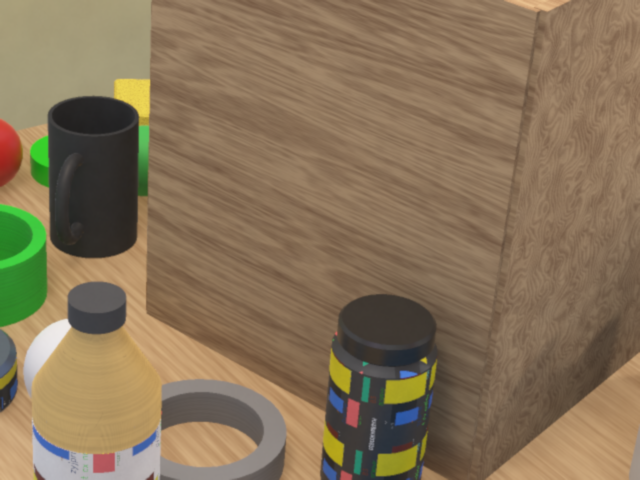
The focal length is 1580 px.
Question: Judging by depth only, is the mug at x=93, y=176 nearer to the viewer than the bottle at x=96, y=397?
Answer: No.

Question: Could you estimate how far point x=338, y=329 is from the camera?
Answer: 36.3 in.

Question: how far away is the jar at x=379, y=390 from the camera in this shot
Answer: 35.9 in.

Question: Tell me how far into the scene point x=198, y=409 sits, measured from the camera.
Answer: 40.4 in.

